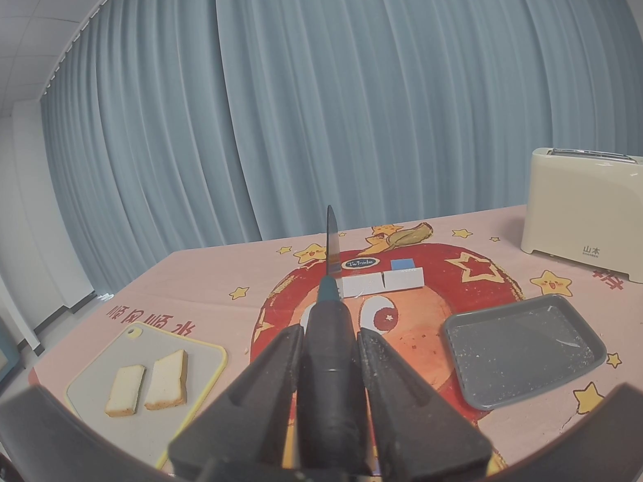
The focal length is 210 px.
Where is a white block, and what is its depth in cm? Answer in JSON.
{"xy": [402, 278], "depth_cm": 27.7}
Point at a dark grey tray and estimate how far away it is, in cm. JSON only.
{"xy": [503, 375], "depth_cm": 12.7}
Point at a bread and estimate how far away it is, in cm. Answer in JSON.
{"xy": [170, 370], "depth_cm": 17.9}
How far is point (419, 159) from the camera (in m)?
0.89
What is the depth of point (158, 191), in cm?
114.9
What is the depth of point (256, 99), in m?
0.90
